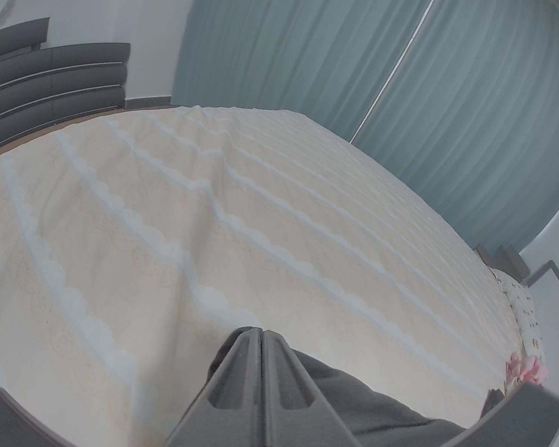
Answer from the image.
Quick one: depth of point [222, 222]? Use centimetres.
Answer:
17.1 cm
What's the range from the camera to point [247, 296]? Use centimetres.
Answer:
13.1 cm
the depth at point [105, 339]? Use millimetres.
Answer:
70 mm
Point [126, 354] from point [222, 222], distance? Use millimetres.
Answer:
127 mm
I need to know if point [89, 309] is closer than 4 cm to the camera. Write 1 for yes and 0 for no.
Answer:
0
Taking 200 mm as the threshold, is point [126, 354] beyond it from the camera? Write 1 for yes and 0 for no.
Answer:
0
